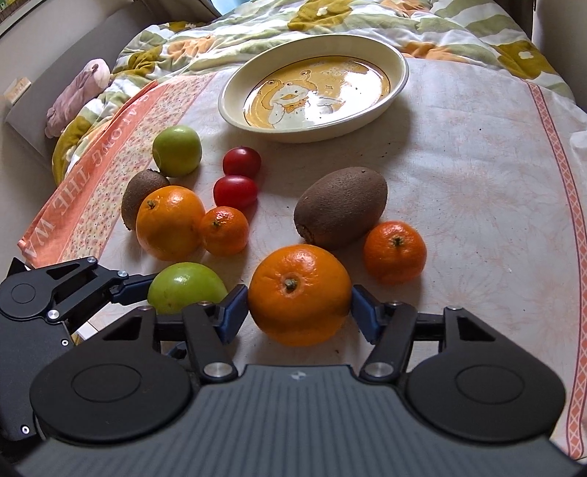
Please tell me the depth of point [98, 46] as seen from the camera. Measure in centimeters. 91.6
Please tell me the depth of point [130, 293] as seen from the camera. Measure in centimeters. 15.2
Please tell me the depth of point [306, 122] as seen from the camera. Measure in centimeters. 25.0
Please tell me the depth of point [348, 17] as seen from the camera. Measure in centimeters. 66.3
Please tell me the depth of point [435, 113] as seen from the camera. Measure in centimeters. 22.5
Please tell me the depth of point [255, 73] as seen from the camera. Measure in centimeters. 30.2
